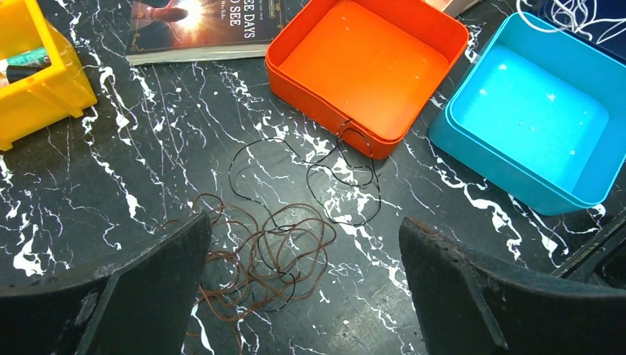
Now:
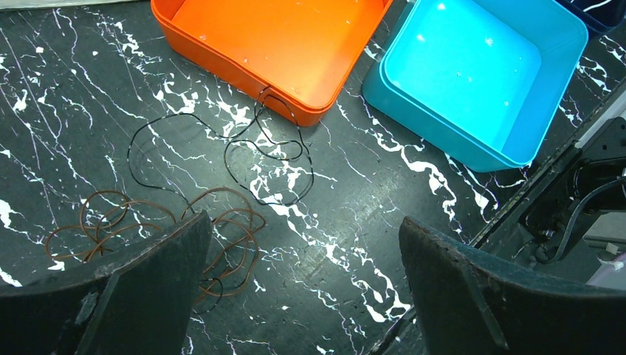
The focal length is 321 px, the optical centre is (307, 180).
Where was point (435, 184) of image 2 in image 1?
[498, 222]
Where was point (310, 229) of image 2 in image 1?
[375, 250]
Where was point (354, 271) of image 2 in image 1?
hidden
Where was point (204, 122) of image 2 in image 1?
[291, 148]
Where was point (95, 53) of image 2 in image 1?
[216, 93]
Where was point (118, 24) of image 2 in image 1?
[235, 73]
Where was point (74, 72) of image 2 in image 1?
[199, 106]
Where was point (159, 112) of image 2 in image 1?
[256, 139]
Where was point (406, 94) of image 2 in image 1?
[469, 133]
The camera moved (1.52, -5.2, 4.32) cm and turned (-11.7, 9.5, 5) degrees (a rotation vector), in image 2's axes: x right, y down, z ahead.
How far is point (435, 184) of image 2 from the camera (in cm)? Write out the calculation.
Same point in image 1: (498, 222)
Lens distortion: small
Without the rotation = (498, 222) rotated by (11.7, -9.5, -5) degrees = (432, 142)
Shift in y = 142 - 184 = -42 px
Pixels from centre = 142 - 180 = -38 px
Depth = (focal length * move down - pixels from centre * move ahead) / shift = (321 * (-5.2) - (-38) * 4.32) / (-42) = (-1669.2 - (-164.16)) / (-42) = -1505.04 / (-42) = 35.8 cm
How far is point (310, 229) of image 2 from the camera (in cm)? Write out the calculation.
Same point in image 1: (375, 250)
Lens distortion: small
Without the rotation = (375, 250) rotated by (11.7, -9.5, -5) degrees = (323, 179)
Shift in y = 179 - 229 = -50 px
Pixels from centre = 179 - 180 = -1 px
Depth = (focal length * move down - pixels from centre * move ahead) / shift = (321 * (-5.2) - (-1) * 4.32) / (-50) = (-1669.2 - (-4.32)) / (-50) = -1664.88 / (-50) = 33.3 cm
